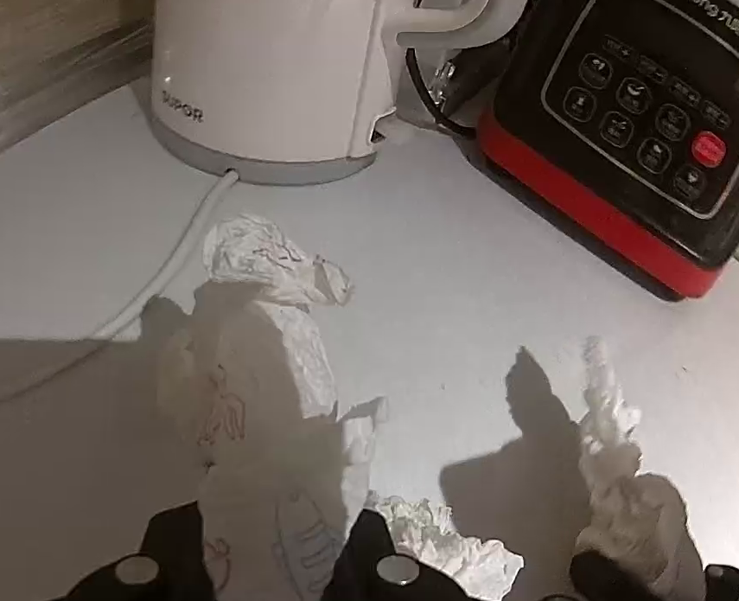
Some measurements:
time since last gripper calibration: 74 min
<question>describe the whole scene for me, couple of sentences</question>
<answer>A white SUPOR kettle and a black and red appliance with a button panel sit at the back of a pale surface. In front of them are crumpled pieces of white paper or tissue, some with coloured markings. Black gripper parts show along the bottom edge, and dark shadows fall across the surface.</answer>
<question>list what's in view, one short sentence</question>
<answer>A white kettle with a cord, a black and red appliance with buttons, crumpled white paper or tissue, and black gripper parts.</answer>
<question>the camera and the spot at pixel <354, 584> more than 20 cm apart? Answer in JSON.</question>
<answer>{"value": false}</answer>
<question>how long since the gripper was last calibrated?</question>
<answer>74 minutes</answer>
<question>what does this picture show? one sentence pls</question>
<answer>It shows a pale countertop with crumpled white paper in front of a white kettle and a black and red appliance, seen from above black gripper fingers.</answer>
